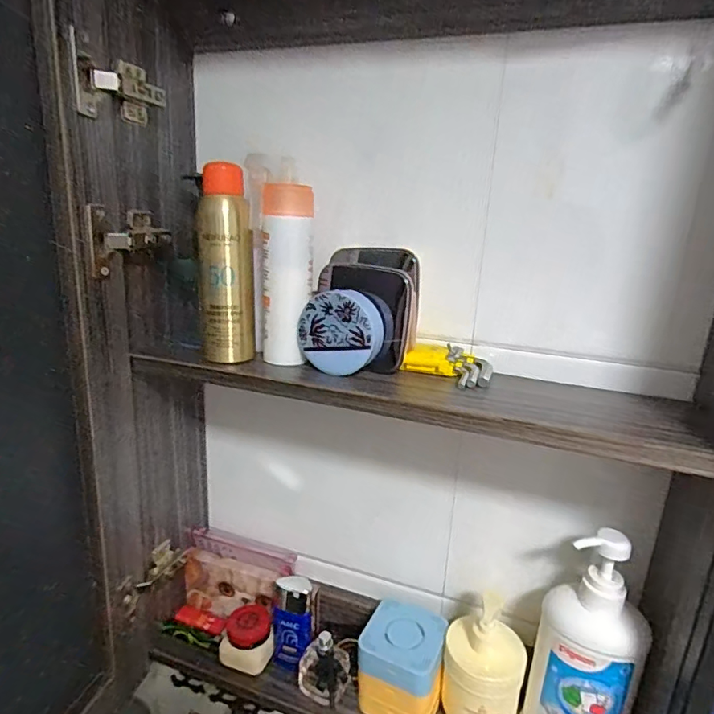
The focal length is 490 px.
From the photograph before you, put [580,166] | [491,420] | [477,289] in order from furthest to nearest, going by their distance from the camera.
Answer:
1. [477,289]
2. [580,166]
3. [491,420]

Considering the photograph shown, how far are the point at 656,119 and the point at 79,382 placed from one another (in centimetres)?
50.6

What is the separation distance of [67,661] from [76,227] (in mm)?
381

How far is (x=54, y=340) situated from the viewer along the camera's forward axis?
36.6 cm

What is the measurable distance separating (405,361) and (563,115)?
9.56 inches

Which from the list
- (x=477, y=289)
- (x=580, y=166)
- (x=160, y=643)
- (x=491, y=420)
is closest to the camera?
(x=491, y=420)

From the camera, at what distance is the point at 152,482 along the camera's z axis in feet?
1.747

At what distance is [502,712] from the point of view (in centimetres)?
47.2

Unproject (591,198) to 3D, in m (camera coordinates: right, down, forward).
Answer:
(0.199, -0.135, 0.415)

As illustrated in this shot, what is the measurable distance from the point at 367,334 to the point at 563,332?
188 millimetres

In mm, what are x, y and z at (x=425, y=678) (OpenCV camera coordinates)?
(66, 311, 473)

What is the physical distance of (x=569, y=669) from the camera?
1.416 ft

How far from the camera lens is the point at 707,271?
15.51 inches

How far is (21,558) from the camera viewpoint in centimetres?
38.0

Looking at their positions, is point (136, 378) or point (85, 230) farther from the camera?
point (136, 378)

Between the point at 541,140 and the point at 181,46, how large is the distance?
347mm

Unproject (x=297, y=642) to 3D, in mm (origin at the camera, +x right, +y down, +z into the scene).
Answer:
(-67, 318, 544)

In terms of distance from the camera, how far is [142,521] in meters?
0.524

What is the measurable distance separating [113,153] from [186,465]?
0.348 metres

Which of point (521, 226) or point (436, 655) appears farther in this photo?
point (436, 655)

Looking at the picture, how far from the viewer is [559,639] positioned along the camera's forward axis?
43.4 centimetres

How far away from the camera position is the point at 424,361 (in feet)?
1.474
